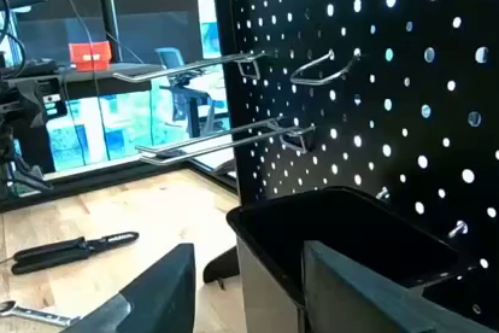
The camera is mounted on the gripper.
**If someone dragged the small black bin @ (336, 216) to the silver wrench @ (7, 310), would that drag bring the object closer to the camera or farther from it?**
farther

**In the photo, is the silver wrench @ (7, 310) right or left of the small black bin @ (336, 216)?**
left

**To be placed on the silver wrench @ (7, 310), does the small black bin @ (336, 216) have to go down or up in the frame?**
down

